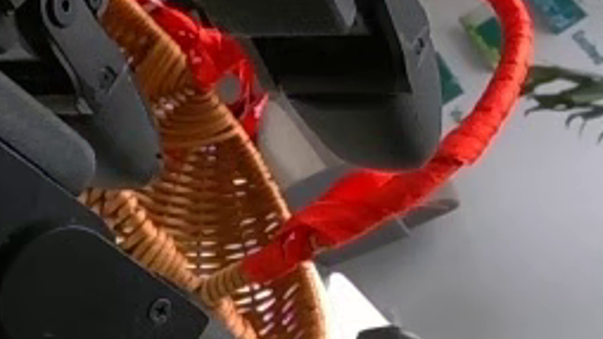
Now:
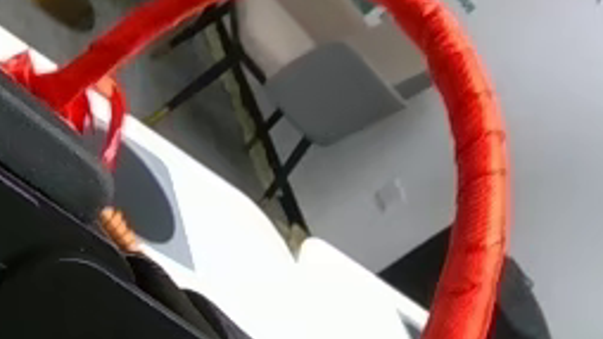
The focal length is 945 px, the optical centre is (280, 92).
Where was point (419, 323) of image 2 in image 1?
out of view
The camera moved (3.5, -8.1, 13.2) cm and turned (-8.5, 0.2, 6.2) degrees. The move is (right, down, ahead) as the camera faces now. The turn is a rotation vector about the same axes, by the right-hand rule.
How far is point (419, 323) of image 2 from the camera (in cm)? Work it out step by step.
Match in image 1: out of view, so can't triangulate
Estimated depth ≈ 80.6 cm
